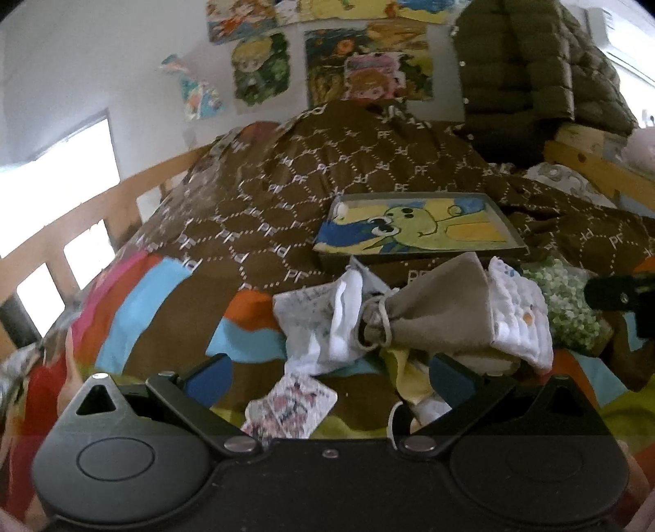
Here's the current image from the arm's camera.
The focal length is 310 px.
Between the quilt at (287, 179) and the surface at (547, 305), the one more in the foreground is the surface at (547, 305).
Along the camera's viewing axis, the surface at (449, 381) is eleven centimetres out.
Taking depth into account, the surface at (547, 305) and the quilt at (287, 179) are sixty centimetres apart.
